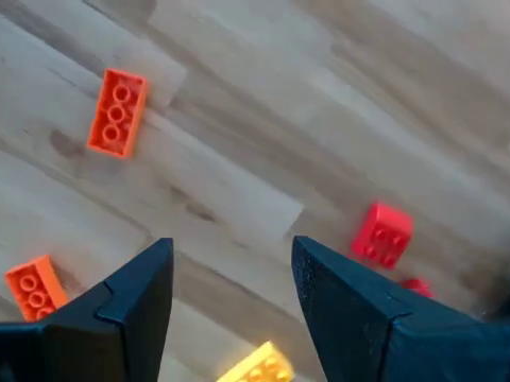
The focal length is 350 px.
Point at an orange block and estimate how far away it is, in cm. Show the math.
Location: (33, 282)
Endpoints: (16, 298), (58, 280)
Apparent span = sqrt((58 - 16)^2 + (298 - 280)^2) = 46 px
True span: about 3.7 cm
Distance from the camera = focal length * true span / apparent span = 350 * 3.7 / 46 = 28.2 cm
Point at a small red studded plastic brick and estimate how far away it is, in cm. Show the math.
Location: (385, 233)
Endpoints: (371, 261), (397, 209)
Apparent span = sqrt((397 - 371)^2 + (261 - 209)^2) = 58 px
True span: about 5.0 cm
Distance from the camera = focal length * true span / apparent span = 350 * 5.0 / 58 = 30.2 cm
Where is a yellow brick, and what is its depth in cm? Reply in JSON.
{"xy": [265, 366], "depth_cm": 31.2}
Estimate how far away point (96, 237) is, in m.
0.304
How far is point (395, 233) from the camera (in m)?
0.276
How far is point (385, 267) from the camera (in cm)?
30.1
